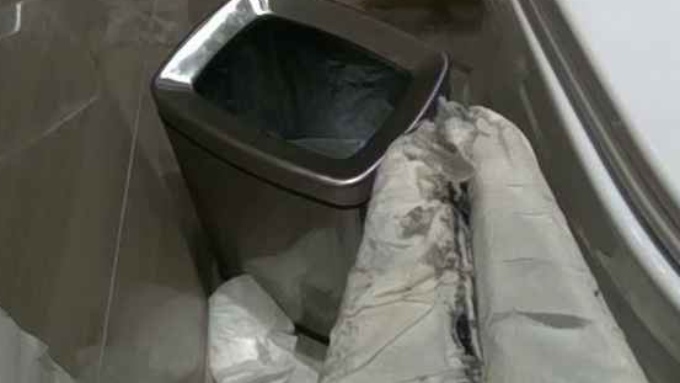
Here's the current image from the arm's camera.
Of the surface at (68, 282) and the surface at (264, 366), the camera is closer to the surface at (68, 282).
Of the surface at (226, 20) and the surface at (113, 331), the camera is closer to the surface at (113, 331).
Of the surface at (117, 40) and the surface at (245, 366), the camera is closer to the surface at (117, 40).
The surface at (183, 96) is at a depth of 70.7 cm.
